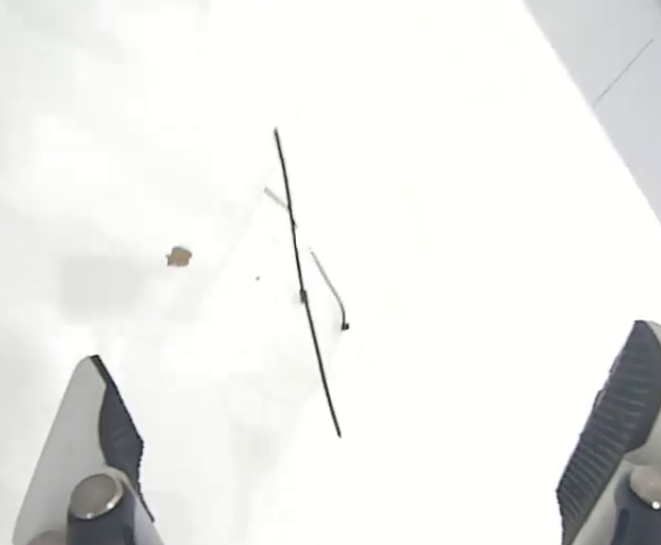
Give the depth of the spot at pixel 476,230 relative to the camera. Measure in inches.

15 in

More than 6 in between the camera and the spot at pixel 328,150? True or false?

true

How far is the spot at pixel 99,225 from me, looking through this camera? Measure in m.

0.28 m

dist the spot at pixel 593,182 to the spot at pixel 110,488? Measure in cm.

46 cm

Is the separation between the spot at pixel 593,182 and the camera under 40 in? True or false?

true

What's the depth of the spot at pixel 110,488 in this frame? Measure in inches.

3 in

